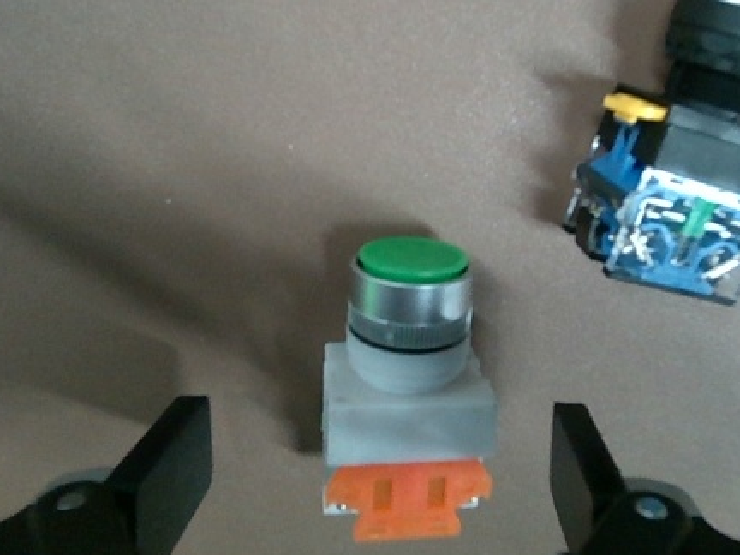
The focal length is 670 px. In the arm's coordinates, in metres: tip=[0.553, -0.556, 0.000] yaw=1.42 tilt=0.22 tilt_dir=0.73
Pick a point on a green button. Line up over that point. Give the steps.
Green button: at (411, 259)
Spot straight below the gripper: (381, 448)
Offset right in the image ≈ 0.007 m
Offset up in the image ≈ 0.053 m
Image right, in the arm's axes = (cos(yaw), sin(yaw)) = (cos(1.42), sin(1.42)) = (0.150, 0.989)
Image up, in the arm's axes = (-sin(yaw), cos(yaw)) = (-0.989, 0.150)
Move = offset right × image right + offset up × image up = 0.007 × (0.150, 0.989) + 0.053 × (-0.989, 0.150) = (-0.051, 0.015) m
Target = tip + move = (0.553, -0.556) + (-0.051, 0.015) = (0.502, -0.541) m
Distance to move = √((-0.051)² + 0.015²) = 0.053 m
Lined up before moving (within 0.02 m)? 0.053 ≥ 0.02, so no
